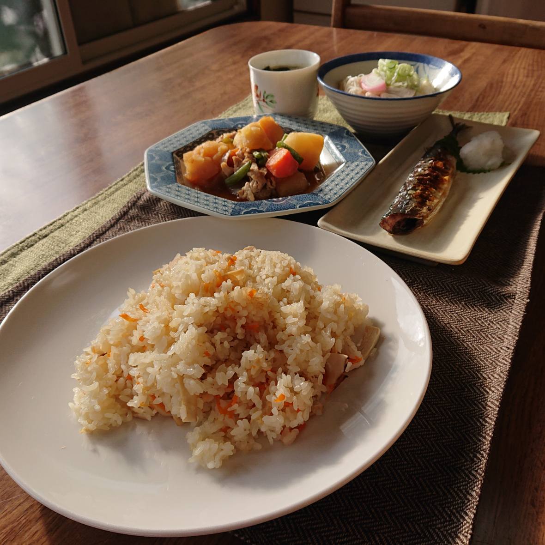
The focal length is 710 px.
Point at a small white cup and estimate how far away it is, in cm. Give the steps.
Location: (285, 82)
Edges: (250, 75), (317, 89)
Size in pixels = √((317 − 250)² + (89 − 75)²) = 68 px
True size ≈ 7.1 cm
Depth = focal length × true size ÷ size in pixels = 710 × 7.1 ÷ 68 = 74.1 cm
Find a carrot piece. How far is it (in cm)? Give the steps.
Location: (281, 163)
Edges: (267, 160), (298, 168)
Size in pixels = √((298 − 267)² + (168 − 160)²) = 32 px
True size ≈ 2.8 cm
Depth = focal length × true size ÷ size in pixels = 710 × 2.8 ÷ 32 = 62.1 cm
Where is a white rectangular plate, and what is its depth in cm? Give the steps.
Location: (455, 208)
Edges: (323, 228), (538, 135)
Size in pixels = √((538 − 323)² + (228 − 135)²) = 234 px
True size ≈ 20.3 cm
Depth = focal length × true size ÷ size in pixels = 710 × 20.3 ÷ 234 = 61.6 cm
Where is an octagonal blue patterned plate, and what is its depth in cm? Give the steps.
Location: (327, 194)
Edges: (145, 172), (374, 163)
Size in pixels = √((374 − 145)² + (172 − 163)²) = 229 px
True size ≈ 20.2 cm
Depth = focal length × true size ÷ size in pixels = 710 × 20.2 ÷ 229 = 62.6 cm
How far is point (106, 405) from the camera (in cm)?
44.7
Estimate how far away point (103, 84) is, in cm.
87.4
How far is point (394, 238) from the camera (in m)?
0.576
